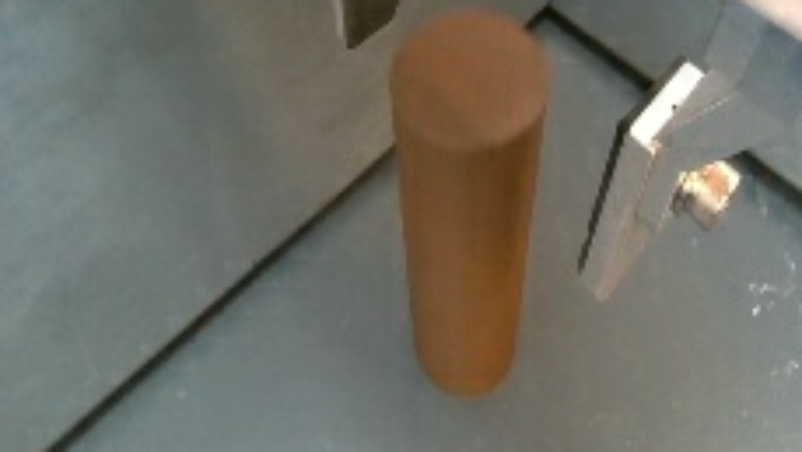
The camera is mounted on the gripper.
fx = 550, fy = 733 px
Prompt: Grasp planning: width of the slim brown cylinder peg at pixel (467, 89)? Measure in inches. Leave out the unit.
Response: 1.3

